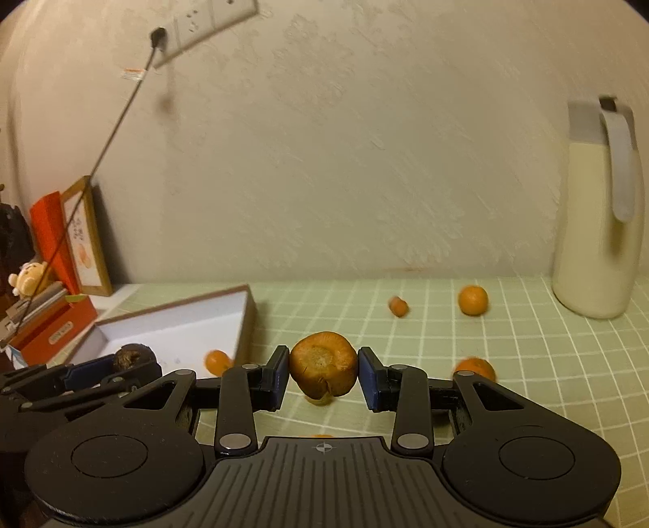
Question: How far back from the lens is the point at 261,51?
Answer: 15.0 inches.

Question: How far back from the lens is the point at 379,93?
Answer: 14.5 inches.

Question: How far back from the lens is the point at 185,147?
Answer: 19.9 inches.

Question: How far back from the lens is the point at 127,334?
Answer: 18.2 inches.

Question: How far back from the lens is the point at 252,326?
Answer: 16.2 inches.

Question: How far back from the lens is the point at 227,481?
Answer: 1.8 inches.

